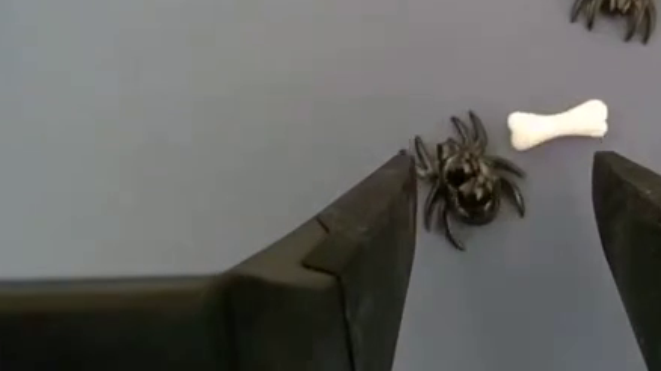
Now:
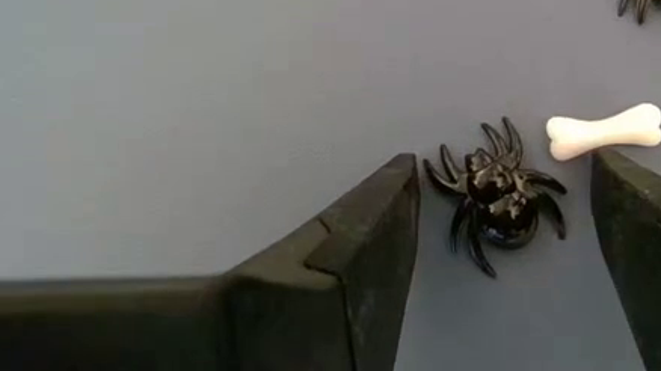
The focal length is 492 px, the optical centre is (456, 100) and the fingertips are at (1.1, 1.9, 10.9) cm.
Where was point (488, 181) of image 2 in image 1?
[457, 167]
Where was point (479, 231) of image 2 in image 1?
[447, 210]
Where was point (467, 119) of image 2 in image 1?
[437, 114]
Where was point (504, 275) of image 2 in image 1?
[473, 249]
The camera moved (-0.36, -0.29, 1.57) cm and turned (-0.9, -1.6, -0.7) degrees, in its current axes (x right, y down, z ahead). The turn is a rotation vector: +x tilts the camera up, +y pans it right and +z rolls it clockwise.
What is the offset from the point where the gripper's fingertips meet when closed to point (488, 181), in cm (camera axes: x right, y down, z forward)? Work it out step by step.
In image 1: (457, 167)
Lens distortion: small
Without the rotation = (457, 167) rotated by (0.9, 1.6, 0.7) degrees = (470, 159)
Parallax in y = 159 - 181 = -22 px
Pixels from centre = 159 - 100 = 59 px
Depth = (focal length * move down - pixels from centre * move ahead) / parallax = (492 * (-0.29) - 59 * 1.57) / (-22) = (-142.68 - 92.63) / (-22) = -235.31 / (-22) = 10.7 cm
Right of the camera = (x - centre x) * depth / focal length = (488 - 456) * 10.7 / 492 = 0.7 cm
Down from the camera = (y - centre y) * depth / focal length = (181 - 100) * 10.7 / 492 = 1.8 cm
From the fingertips = (right, down, depth) - fingertips = (0.7, 1.8, 10.7) - (1.1, 1.9, 10.9) = (-0.4, -0.1, -0.2) cm
Between the fingers? yes
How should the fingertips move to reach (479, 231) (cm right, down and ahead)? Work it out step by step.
In image 1: (447, 210)
Lens distortion: small
Without the rotation = (447, 210) rotated by (0.9, 1.6, 0.7) degrees = (459, 202)
Parallax in y = 202 - 231 = -29 px
Pixels from centre = 202 - 100 = 102 px
Depth = (focal length * move down - pixels from centre * move ahead) / parallax = (492 * (-0.29) - 102 * 1.57) / (-29) = (-142.68 - 160.14) / (-29) = -302.82 / (-29) = 10.4 cm
Right of the camera = (x - centre x) * depth / focal length = (479 - 456) * 10.4 / 492 = 0.5 cm
Down from the camera = (y - centre y) * depth / focal length = (231 - 100) * 10.4 / 492 = 2.8 cm
From the fingertips = (right, down, depth) - fingertips = (0.5, 2.8, 10.4) - (1.1, 1.9, 10.9) = (-0.6, 0.9, -0.5) cm
Between the fingers? yes
